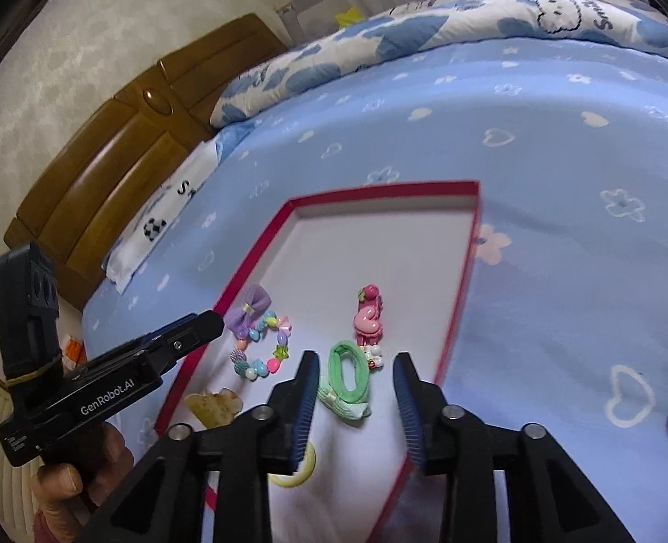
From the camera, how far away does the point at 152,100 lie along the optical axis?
89.2 centimetres

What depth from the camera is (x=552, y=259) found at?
0.146 m

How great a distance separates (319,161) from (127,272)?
0.620 meters

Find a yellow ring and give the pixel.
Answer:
[298,477]

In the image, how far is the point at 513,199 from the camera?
0.625ft

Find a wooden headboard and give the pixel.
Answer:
(115, 154)

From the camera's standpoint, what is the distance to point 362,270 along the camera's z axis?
8.92 inches

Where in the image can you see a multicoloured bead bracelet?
(263,347)

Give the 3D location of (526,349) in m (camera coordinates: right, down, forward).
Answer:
(0.107, 0.043, 0.127)

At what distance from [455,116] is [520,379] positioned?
324 millimetres

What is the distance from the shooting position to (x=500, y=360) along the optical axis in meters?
0.132

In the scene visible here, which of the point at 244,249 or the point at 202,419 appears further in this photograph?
the point at 244,249

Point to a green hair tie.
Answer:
(345, 382)

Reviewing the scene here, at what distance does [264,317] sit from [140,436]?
0.764 feet

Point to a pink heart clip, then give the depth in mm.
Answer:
[369,320], 181 mm

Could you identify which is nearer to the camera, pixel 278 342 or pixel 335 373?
pixel 335 373

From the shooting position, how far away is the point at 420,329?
0.557 feet

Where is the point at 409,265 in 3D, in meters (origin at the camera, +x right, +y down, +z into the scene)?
(0.056, -0.005, 0.205)

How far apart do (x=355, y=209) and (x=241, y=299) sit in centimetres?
14.5

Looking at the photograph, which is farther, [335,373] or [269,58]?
[269,58]

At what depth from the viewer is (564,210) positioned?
0.521ft

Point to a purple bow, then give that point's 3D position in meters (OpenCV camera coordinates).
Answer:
(249, 314), at (-0.076, 0.038, 0.245)

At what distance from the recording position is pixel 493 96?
0.969 feet
